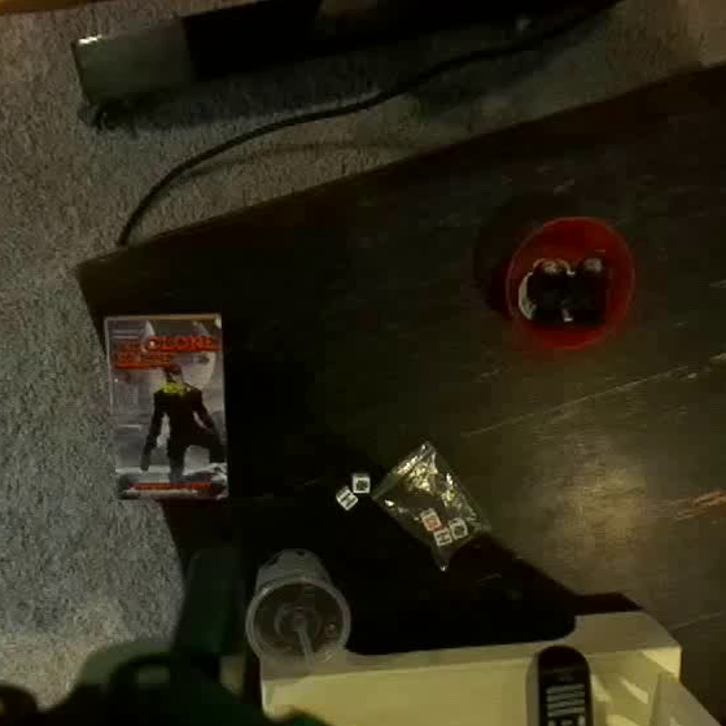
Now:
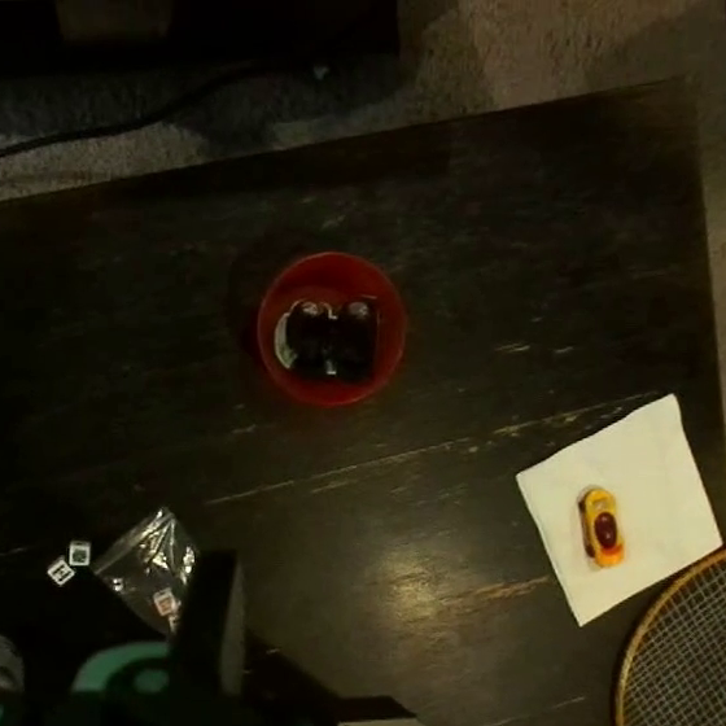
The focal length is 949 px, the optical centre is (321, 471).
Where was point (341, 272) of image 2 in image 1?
[576, 234]
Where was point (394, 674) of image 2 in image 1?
[624, 574]
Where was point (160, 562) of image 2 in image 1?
[424, 487]
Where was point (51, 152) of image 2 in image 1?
[283, 128]
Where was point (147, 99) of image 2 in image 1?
[364, 70]
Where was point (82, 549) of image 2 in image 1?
[363, 479]
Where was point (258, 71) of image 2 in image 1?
[463, 31]
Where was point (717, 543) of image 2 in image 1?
out of view
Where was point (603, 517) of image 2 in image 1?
out of view
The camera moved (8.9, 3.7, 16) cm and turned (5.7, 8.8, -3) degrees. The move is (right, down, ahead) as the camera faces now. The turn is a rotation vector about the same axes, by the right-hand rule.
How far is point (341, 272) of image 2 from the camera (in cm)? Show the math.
Match in image 1: (576, 234)
Lens distortion: small
Without the rotation = (576, 234) rotated by (-5.7, -8.8, 3) degrees = (430, 347)
Shift in x = 430 - 341 = 89 px
Pixels from centre = 430 - 321 = 109 px
Depth = (focal length * move right - pixels from centre * move ahead) / shift = (949 * 8.9 - 109 * 16) / 89 = (8446.1 - 1744) / 89 = 6702.1 / 89 = 75.3 cm
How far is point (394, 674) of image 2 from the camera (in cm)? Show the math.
Match in image 1: (624, 574)
Lens distortion: small
Without the rotation = (624, 574) rotated by (-5.7, -8.8, 3) degrees = (465, 677)
Shift in x = 465 - 394 = 71 px
Pixels from centre = 465 - 321 = 144 px
Depth = (focal length * move right - pixels from centre * move ahead) / shift = (949 * 8.9 - 144 * 16) / 71 = (8446.1 - 2304) / 71 = 6142.1 / 71 = 86.5 cm
